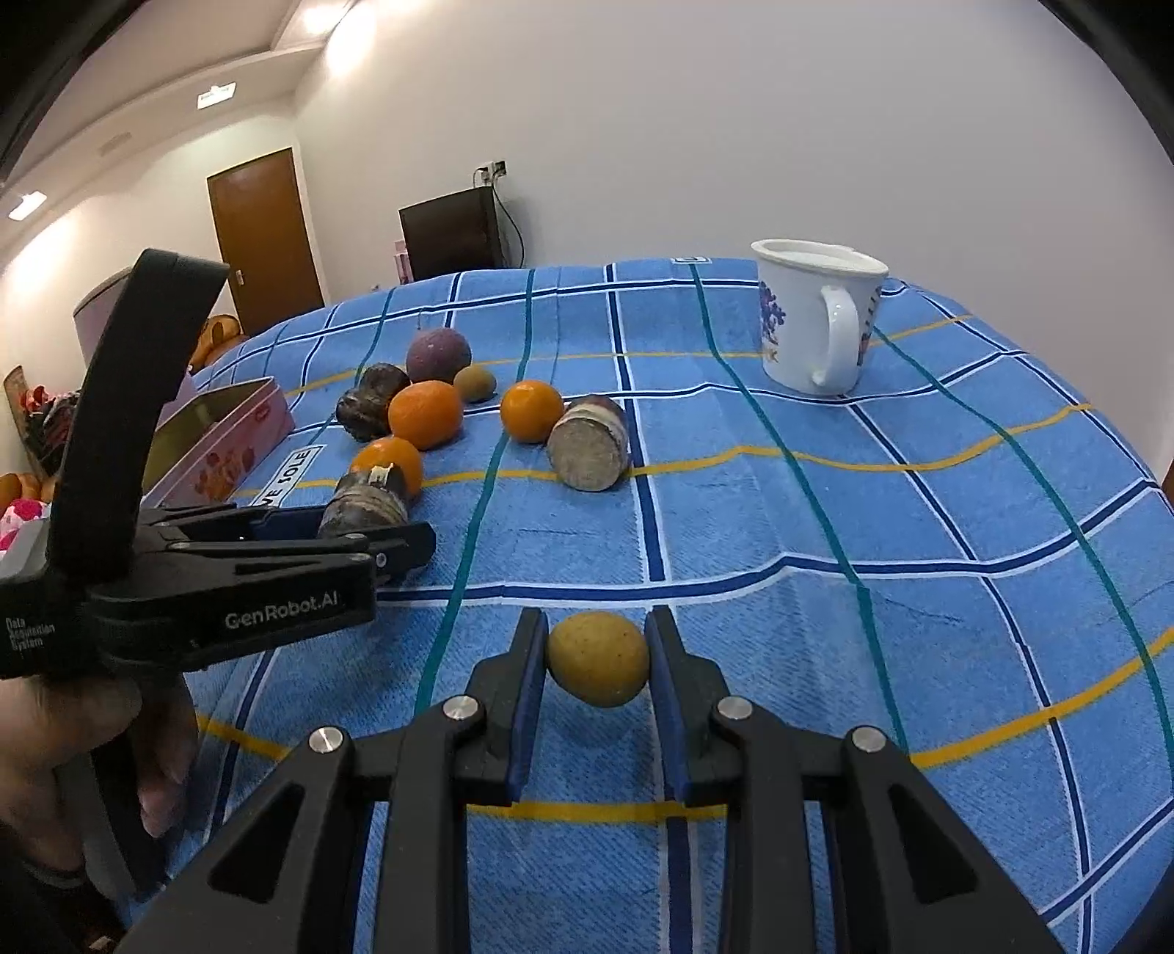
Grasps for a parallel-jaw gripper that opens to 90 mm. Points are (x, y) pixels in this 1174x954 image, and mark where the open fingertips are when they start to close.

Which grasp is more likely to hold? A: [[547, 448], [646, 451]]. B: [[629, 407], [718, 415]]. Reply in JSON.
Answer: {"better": "A", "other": "misses"}

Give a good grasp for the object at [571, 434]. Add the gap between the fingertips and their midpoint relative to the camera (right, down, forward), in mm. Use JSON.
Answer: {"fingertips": [[531, 456], [650, 443]], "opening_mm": 60, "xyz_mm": [-1, -28, 223]}

